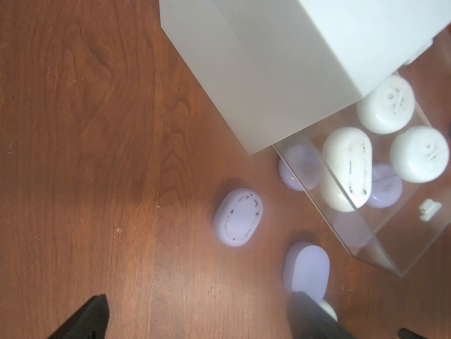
Prompt: is the gripper right of the lavender oval case @ (239, 215)
1. Yes
2. No
Response: 2.

